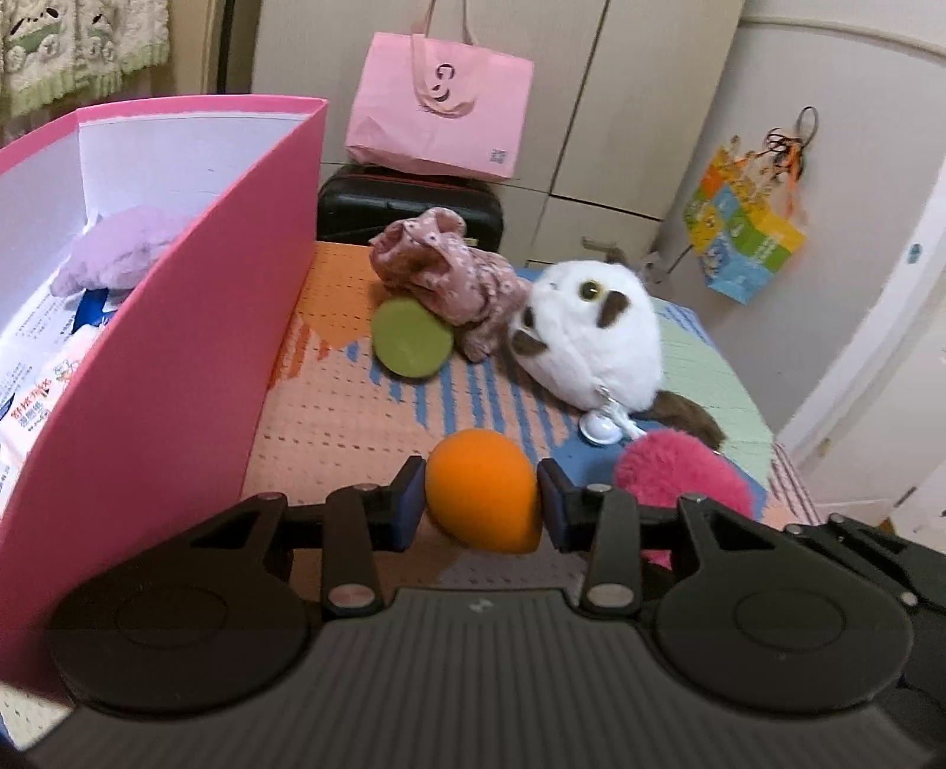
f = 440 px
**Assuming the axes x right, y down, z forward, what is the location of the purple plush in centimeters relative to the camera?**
-16.2, -5.0, 14.6

